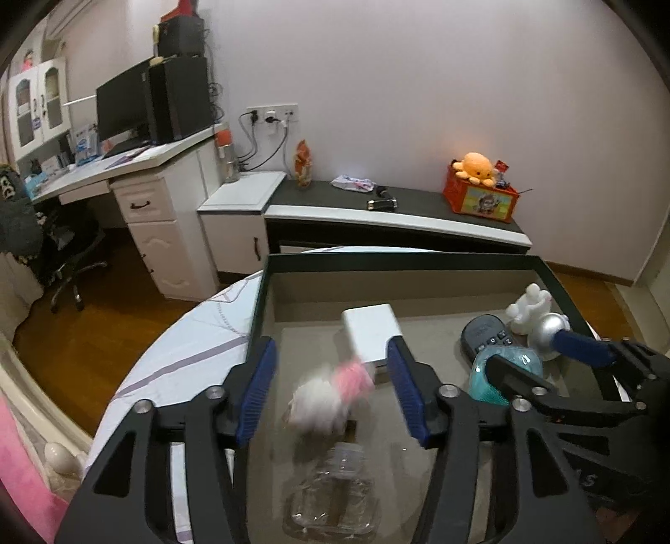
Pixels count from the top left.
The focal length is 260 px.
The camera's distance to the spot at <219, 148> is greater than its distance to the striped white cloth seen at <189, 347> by 0.823 m.
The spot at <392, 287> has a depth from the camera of 0.223 m.
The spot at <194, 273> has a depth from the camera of 1.017 m.
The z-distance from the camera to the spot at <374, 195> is 1.096 m.
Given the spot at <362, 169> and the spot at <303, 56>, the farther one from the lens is the spot at <362, 169>.
